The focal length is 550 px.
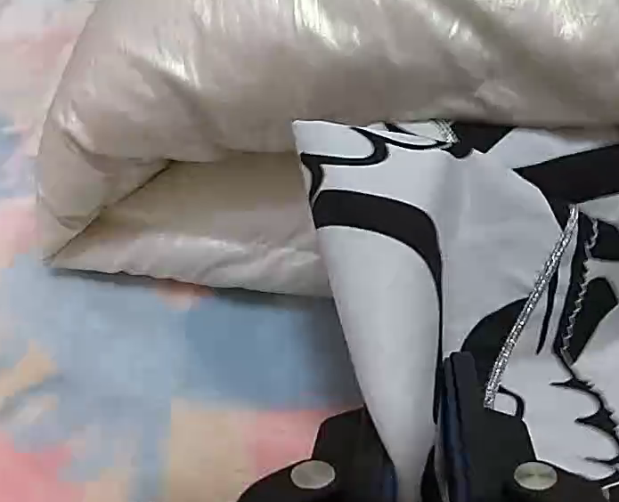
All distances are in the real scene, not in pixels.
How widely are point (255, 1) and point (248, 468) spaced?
12.6 centimetres

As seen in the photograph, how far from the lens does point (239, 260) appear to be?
0.557 ft

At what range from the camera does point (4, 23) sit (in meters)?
0.389

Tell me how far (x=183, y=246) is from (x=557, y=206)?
114mm

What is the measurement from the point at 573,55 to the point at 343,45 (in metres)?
0.050

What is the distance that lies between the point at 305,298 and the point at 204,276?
3.7 cm

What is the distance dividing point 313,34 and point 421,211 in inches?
1.81

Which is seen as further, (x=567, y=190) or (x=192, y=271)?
(x=192, y=271)

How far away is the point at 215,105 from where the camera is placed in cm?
13.0

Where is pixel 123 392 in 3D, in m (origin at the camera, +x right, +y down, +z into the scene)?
(-0.063, 0.047, 0.172)

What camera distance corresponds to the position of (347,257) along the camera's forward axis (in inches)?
4.34

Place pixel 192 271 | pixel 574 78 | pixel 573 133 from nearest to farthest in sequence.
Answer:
pixel 574 78
pixel 573 133
pixel 192 271

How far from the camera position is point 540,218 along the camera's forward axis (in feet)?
0.434

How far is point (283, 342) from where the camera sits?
0.180 m

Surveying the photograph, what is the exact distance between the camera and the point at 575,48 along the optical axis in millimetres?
101

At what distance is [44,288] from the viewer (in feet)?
0.665

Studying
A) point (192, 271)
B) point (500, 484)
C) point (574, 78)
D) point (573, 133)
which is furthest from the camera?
point (192, 271)

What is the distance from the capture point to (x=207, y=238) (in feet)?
0.565

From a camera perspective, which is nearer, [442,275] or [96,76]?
[442,275]

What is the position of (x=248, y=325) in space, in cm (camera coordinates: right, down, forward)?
(-2.1, 2.5, 18.5)

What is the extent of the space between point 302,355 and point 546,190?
0.300 ft

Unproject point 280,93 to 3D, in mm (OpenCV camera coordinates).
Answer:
(-7, -36, 124)

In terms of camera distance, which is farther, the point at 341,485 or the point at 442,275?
the point at 442,275
